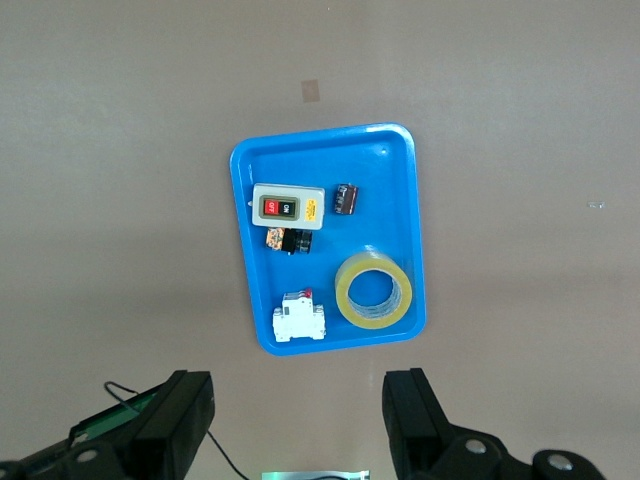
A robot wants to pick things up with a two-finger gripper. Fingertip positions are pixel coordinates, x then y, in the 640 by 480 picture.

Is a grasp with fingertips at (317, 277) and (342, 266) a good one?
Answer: No

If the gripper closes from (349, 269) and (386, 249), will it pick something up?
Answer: No

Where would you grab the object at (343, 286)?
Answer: [[332, 306], [356, 295]]

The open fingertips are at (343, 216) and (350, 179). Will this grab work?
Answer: Yes

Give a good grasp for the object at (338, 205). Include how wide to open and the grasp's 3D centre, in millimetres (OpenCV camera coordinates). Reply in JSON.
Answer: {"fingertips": [[342, 217], [349, 179]], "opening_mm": 58, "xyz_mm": [34, -69, 585]}

